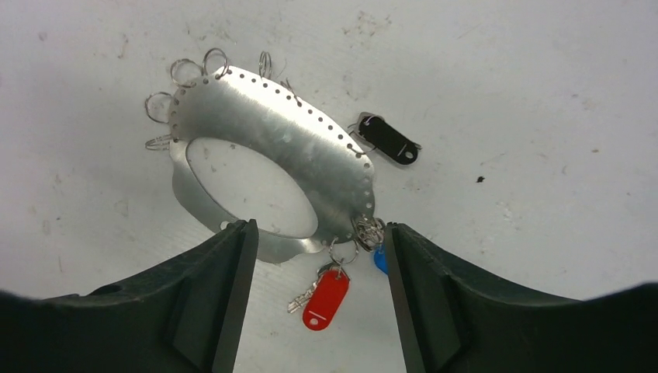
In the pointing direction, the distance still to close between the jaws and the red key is 1.4 centimeters.
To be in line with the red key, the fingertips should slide 0.2 centimeters right.
